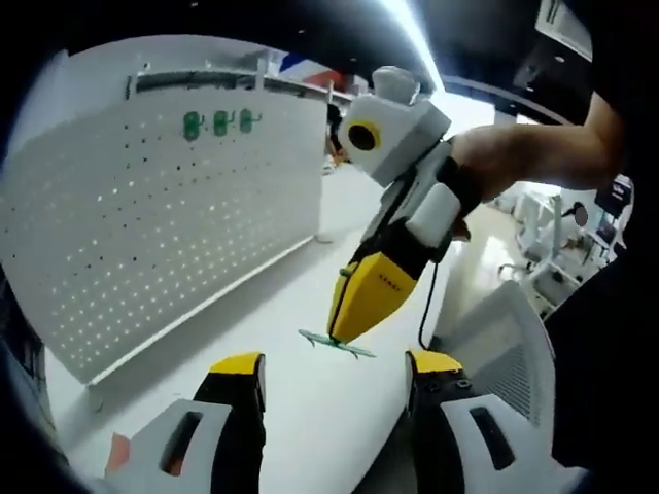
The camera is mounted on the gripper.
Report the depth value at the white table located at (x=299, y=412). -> 22.4 cm.
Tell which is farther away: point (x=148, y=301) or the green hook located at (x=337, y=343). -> Point (x=148, y=301).
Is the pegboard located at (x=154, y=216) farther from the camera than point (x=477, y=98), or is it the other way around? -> Point (x=477, y=98).
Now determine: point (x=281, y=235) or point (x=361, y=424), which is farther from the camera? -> Point (x=281, y=235).
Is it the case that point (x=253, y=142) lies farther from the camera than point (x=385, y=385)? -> Yes.
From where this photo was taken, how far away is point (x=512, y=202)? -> 359.0 cm.
